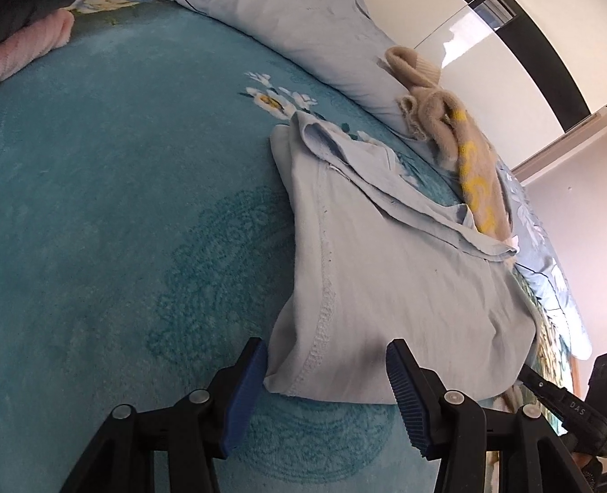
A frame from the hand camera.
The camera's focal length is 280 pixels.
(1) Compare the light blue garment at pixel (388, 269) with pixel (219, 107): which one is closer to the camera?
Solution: the light blue garment at pixel (388, 269)
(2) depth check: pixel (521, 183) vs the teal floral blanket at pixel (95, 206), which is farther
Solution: pixel (521, 183)
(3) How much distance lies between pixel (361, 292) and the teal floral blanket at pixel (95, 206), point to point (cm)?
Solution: 14.7 cm
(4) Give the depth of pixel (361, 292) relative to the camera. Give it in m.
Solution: 0.136 m
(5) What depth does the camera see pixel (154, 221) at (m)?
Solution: 0.130 m
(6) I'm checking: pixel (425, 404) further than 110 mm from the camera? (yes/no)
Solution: no
